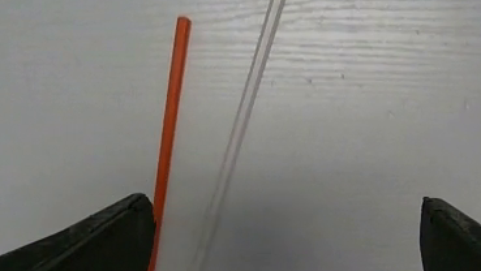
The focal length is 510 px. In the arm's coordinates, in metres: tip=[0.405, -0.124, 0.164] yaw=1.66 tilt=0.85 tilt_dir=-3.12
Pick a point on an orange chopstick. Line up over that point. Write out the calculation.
Orange chopstick: pixel (184, 26)
Going straight down, the gripper lands at: (276, 169)
Gap right in the image ≈ -0.050 m
Gap up in the image ≈ 0.080 m
Image right, in the arm's axes = (cos(yaw), sin(yaw)) = (cos(1.66), sin(1.66)) = (-0.089, 0.996)
Image up, in the arm's axes = (-sin(yaw), cos(yaw)) = (-0.996, -0.089)
Move = gap right × image right + gap up × image up = -0.050 × (-0.089, 0.996) + 0.080 × (-0.996, -0.089) = (-0.075, -0.057) m
Goal = tip + move = (0.405, -0.124) + (-0.075, -0.057) = (0.330, -0.181) m
Length of the move = √((-0.075)² + (-0.057)²) = 0.094 m
Already lined up (within 0.02 m)? 0.094 ≥ 0.02, so no
